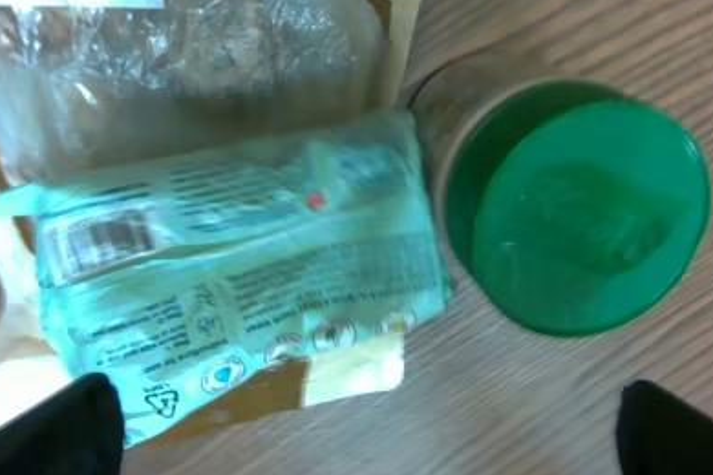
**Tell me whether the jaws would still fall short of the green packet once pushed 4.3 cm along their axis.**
yes

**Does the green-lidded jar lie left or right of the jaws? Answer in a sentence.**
It's right for the green-lidded jar.

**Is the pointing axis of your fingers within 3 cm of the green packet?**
no

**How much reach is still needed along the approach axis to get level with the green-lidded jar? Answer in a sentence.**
The green-lidded jar is 6.2 cm ahead.

